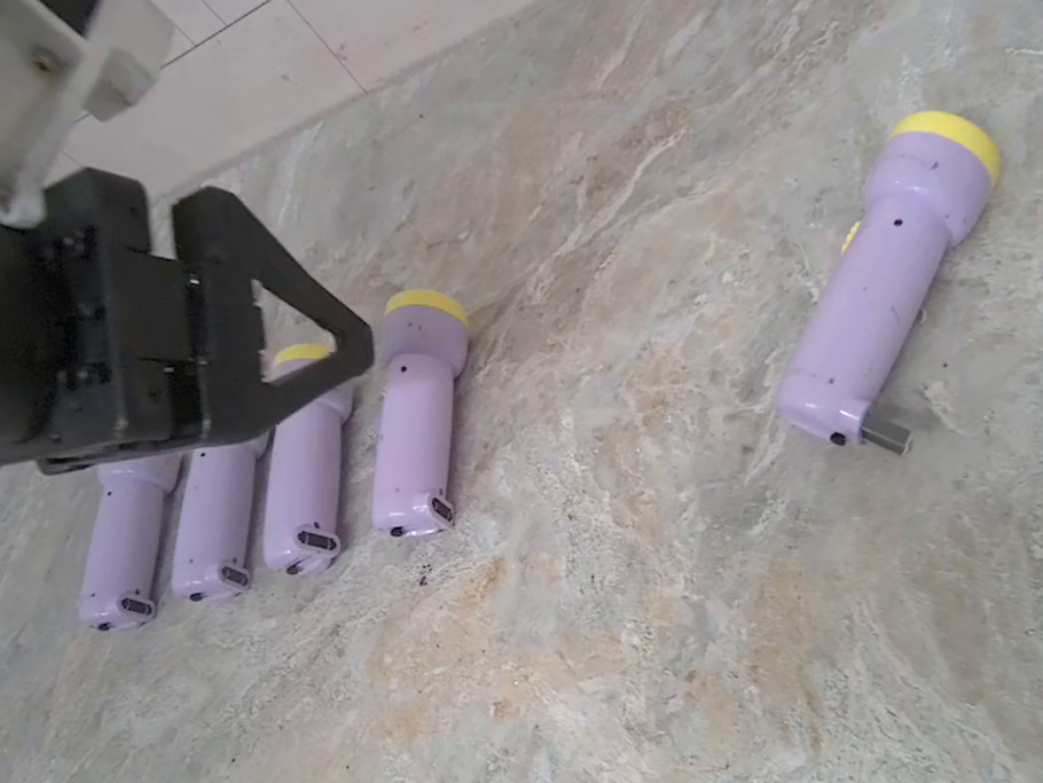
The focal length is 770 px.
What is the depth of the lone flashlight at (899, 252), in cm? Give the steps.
True size ≈ 13.1 cm
Opposite edges: (832, 441), (949, 113)
Apparent size = √((949 − 832)² + (441 − 113)²) = 348 px
Depth = focal length × true size / apparent size = 770 × 13.1 / 348 = 29.0 cm
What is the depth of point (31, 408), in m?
0.21
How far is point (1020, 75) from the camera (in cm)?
34.5
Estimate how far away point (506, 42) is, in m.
0.56
